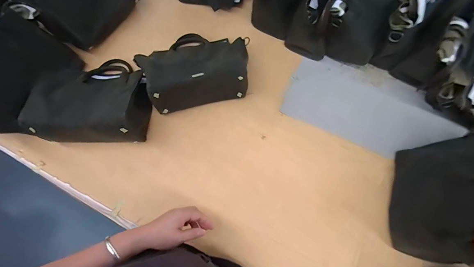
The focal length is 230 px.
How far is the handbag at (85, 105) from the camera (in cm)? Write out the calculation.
Edge pixels: (22, 108), (152, 108)
Real span ≈ 32.8 cm
Span in the image = 152 - 22 = 130 px
Distance = focal length · real span / span in the image = 230 · 32.8 / 130 = 58.0 cm
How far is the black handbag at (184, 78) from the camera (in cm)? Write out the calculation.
Edge pixels: (135, 64), (249, 39)
Real span ≈ 31.3 cm
Span in the image = √((249 - 135)² + (64 - 39)²) = 117 px
Distance = focal length · real span / span in the image = 230 · 31.3 / 117 = 61.5 cm
